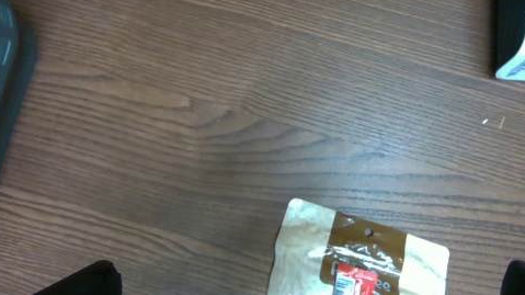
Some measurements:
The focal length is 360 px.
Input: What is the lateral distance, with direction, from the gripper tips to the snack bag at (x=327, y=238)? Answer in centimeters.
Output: right 1.9 cm
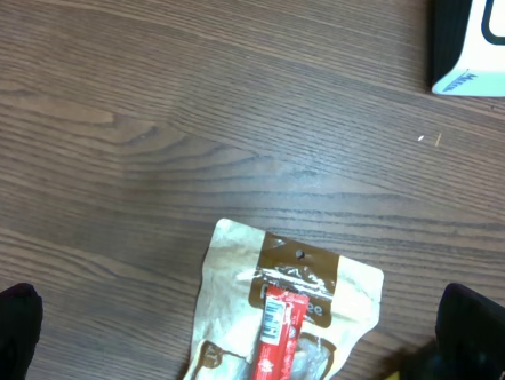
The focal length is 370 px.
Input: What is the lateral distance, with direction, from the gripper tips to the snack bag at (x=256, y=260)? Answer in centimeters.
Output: right 1.9 cm
